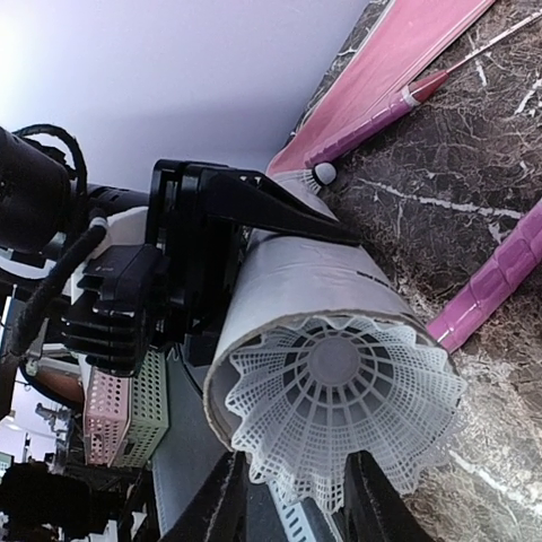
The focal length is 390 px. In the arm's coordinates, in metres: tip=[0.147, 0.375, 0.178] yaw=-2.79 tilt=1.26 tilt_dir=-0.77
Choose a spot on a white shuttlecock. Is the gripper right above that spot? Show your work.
White shuttlecock: at (331, 388)
Spot straight below the gripper: (532, 456)
Error right in the picture ≈ -0.013 m
Error up in the picture ≈ 0.030 m
Picture right, in the arm's axes = (cos(yaw), sin(yaw)) = (cos(-2.79), sin(-2.79)) = (-0.939, -0.344)
Picture up, in the arm's axes = (-sin(yaw), cos(yaw)) = (0.344, -0.939)
Move = error right × picture right + error up × picture up = -0.013 × (-0.939, -0.344) + 0.030 × (0.344, -0.939) = (0.023, -0.024) m
Goal = tip + move = (0.147, 0.375) + (0.023, -0.024) = (0.170, 0.351) m
Distance to move = √(0.023² + (-0.024)²) = 0.033 m
Lined up (within 0.02 m)? 0.033 ≥ 0.02, so no
